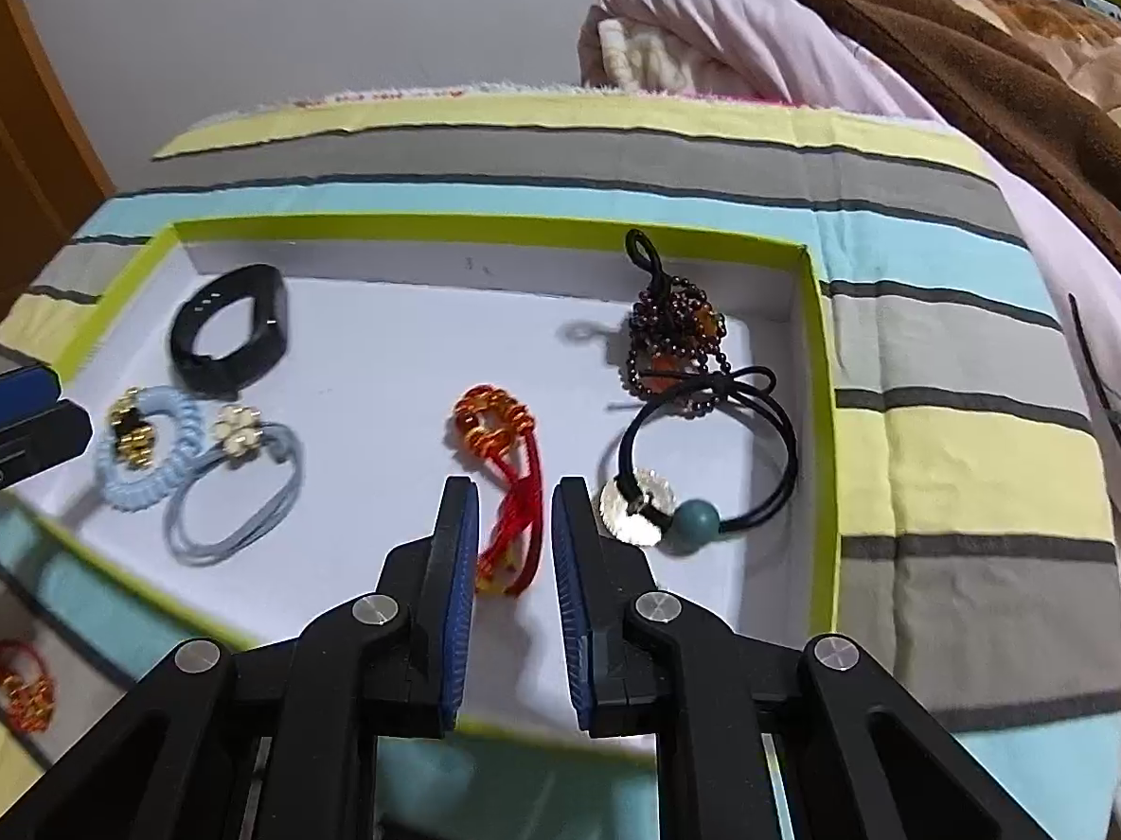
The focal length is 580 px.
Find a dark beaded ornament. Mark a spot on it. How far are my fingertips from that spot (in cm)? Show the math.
Where the fingertips would meet: at (514, 511), depth: about 12.9 cm
Dark beaded ornament: at (674, 323), depth: about 17.3 cm
Forward = object depth - fingertip depth = 17.3 - 12.9 = 4.4 cm
Right of the fingertips: about 4.9 cm
Down from the fingertips: about -4.5 cm
Total distance = sqrt(forward^2 + right^2 + down^2) = sqrt(4.4^2 + 4.9^2 + (-4.5)^2) = 8.0 cm
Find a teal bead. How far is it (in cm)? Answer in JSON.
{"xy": [695, 519], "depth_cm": 13.9}
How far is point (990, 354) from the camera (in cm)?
16.0
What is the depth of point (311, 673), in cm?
6.3
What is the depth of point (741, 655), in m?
0.07
